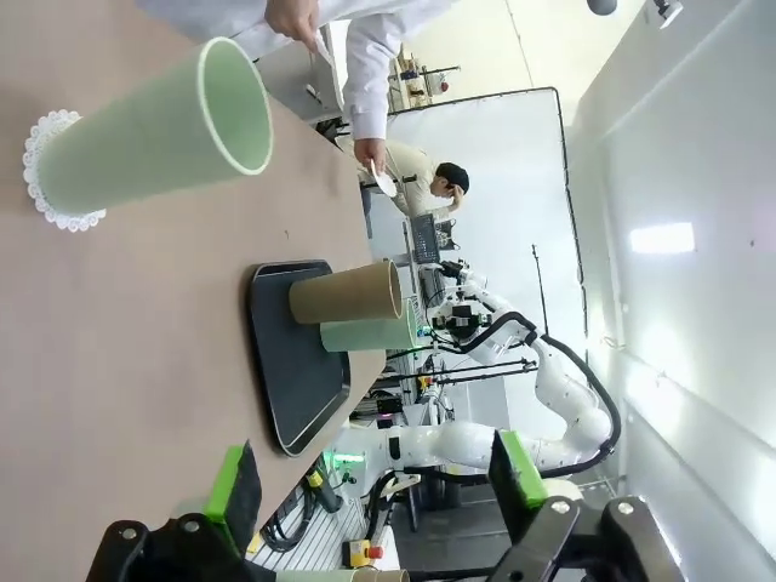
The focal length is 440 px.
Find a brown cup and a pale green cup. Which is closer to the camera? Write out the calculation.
Brown cup: pixel (365, 291), depth ≈ 60.2 cm
Pale green cup: pixel (195, 126), depth ≈ 19.7 cm
Depths: 19.7 < 60.2
Closer to the camera: pale green cup
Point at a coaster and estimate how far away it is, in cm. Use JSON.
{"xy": [50, 126], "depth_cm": 24.0}
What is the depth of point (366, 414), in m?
2.243
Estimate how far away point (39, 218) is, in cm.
23.3
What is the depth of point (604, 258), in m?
3.910
